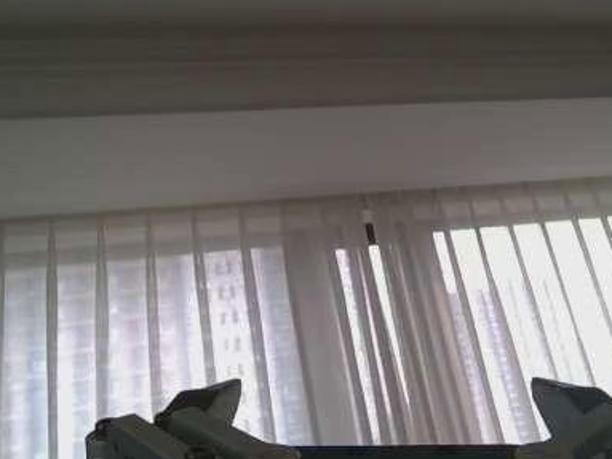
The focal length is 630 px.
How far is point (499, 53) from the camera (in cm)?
214.7
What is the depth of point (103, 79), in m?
1.832
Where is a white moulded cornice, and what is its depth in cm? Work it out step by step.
Location: (355, 55)
Opposite edges: (352, 27), (353, 104)
Apparent span = sqrt((353 - 352)^2 + (104 - 27)^2) = 77 px
Real span: about 25.9 cm
Distance = focal length * real span / apparent span = 630 * 25.9 / 77 = 211.9 cm
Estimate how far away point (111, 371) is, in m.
2.376
